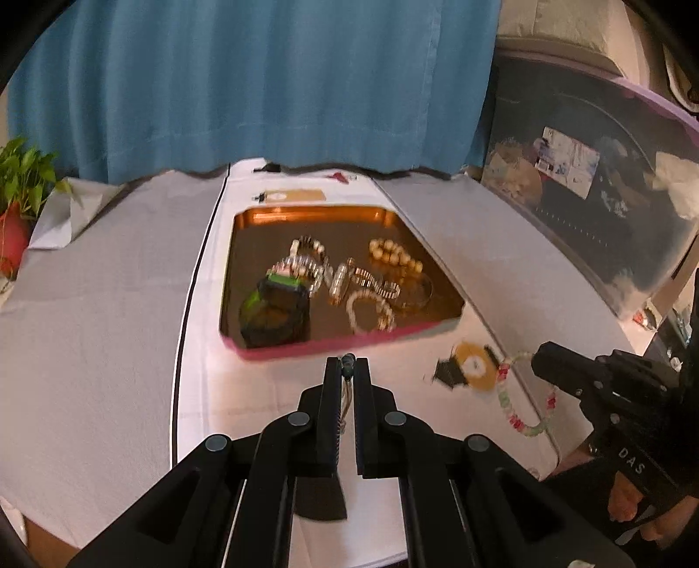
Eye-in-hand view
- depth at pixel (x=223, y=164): 20 inches
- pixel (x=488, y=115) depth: 21 inches
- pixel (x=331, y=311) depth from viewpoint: 11 inches
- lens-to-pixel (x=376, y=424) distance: 3 inches
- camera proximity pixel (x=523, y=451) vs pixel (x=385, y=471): pixel (x=385, y=471)
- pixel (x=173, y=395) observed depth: 7 inches
